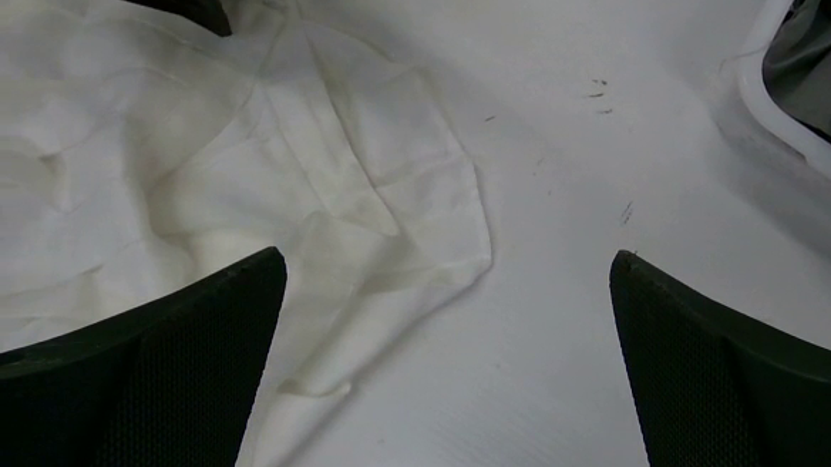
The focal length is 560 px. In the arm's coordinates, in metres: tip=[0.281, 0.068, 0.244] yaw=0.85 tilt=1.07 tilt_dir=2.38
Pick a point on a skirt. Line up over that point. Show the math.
Skirt: at (286, 165)
Spot straight below the gripper: (433, 285)
Error right in the picture ≈ -0.099 m
Error up in the picture ≈ 0.077 m
Picture right, in the arm's axes = (cos(yaw), sin(yaw)) = (cos(0.85), sin(0.85)) = (0.660, 0.751)
Picture up, in the arm's axes = (-sin(yaw), cos(yaw)) = (-0.751, 0.660)
Move = error right × picture right + error up × picture up = -0.099 × (0.660, 0.751) + 0.077 × (-0.751, 0.660) = (-0.123, -0.024) m
Goal = tip + move = (0.281, 0.068) + (-0.123, -0.024) = (0.158, 0.044) m
Distance to move = √((-0.123)² + (-0.024)²) = 0.125 m
Lined up before moving (within 0.02 m)? 0.125 ≥ 0.02, so no
